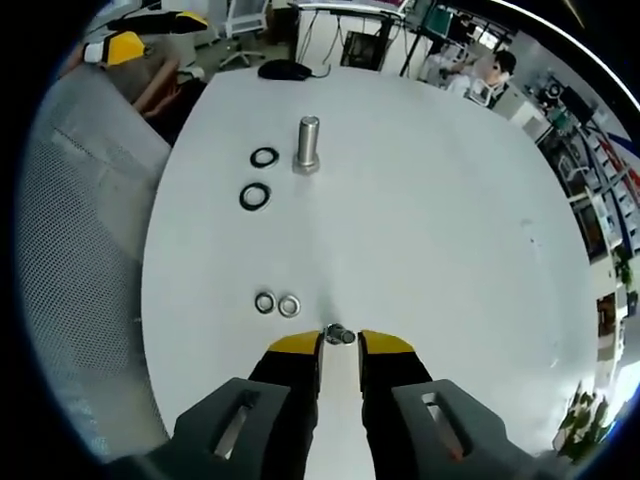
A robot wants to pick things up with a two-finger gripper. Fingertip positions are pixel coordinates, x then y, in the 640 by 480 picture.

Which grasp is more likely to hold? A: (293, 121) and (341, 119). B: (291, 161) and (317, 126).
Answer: B

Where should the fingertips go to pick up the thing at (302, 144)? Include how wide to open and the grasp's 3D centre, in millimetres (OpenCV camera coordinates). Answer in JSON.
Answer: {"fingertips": [[284, 136], [332, 153]], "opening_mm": 55, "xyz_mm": [-28, -97, 200]}

